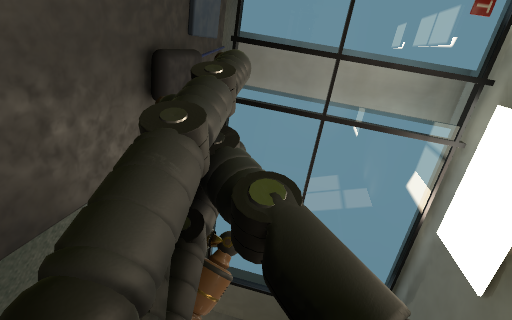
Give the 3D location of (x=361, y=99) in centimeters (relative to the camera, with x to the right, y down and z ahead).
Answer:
(149.6, -85.8, 410.4)

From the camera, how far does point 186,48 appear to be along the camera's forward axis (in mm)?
1067

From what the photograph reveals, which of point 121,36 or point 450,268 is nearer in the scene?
point 121,36

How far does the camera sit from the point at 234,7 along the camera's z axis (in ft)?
12.727

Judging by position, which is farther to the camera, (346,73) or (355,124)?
(346,73)

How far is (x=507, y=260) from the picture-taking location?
2.491 m

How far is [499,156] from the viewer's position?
9.108ft

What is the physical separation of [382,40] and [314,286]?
3876 mm

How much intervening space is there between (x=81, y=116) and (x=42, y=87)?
0.375 feet

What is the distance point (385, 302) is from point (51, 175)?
0.690m

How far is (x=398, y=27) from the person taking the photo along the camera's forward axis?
10.794ft

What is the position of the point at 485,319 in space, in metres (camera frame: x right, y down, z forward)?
(2.052, 1.426, 2.587)

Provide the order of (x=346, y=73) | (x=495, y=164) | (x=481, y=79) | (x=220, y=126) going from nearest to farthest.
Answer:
(x=220, y=126) < (x=495, y=164) < (x=481, y=79) < (x=346, y=73)

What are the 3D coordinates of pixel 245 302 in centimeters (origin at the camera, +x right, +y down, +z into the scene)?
(-21.3, 289.2, 587.1)

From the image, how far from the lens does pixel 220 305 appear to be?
6.037 m

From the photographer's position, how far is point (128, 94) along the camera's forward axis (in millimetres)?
783

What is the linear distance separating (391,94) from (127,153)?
446.8 cm

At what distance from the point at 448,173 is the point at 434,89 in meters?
1.133

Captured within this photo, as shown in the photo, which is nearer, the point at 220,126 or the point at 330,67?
the point at 220,126

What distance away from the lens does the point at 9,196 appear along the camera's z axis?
51.0cm

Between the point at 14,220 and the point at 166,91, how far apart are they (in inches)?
19.61

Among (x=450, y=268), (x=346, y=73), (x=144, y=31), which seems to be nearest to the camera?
(x=144, y=31)

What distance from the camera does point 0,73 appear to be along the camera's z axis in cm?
45.0
